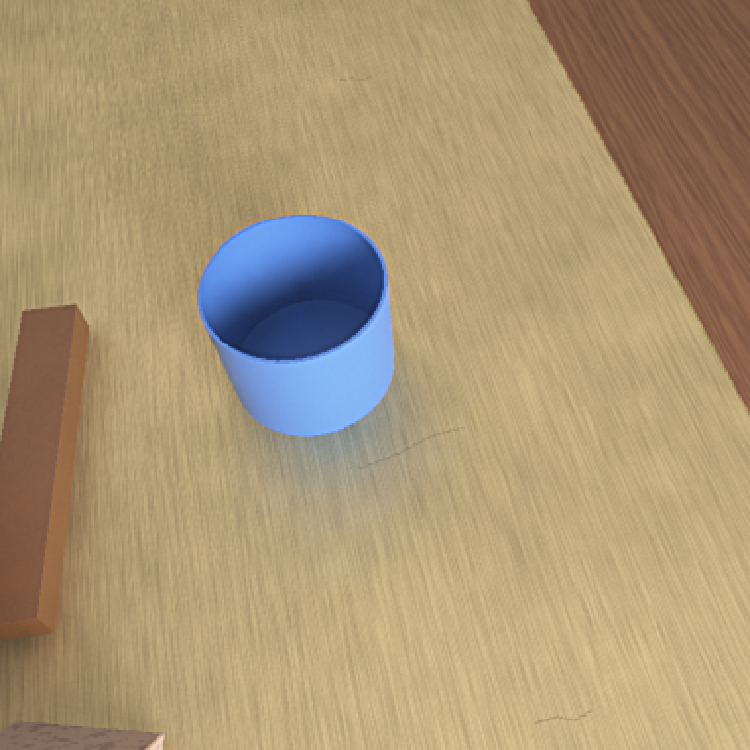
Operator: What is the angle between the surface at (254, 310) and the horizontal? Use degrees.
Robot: 87 degrees
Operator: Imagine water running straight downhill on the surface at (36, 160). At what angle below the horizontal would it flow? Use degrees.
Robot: 0 degrees
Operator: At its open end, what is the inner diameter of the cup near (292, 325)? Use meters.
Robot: 0.06m
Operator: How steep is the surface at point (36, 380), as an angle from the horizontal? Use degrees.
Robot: 0 degrees
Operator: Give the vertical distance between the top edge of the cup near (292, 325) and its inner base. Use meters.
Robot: 0.05m
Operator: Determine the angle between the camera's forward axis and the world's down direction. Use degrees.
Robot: 33 degrees
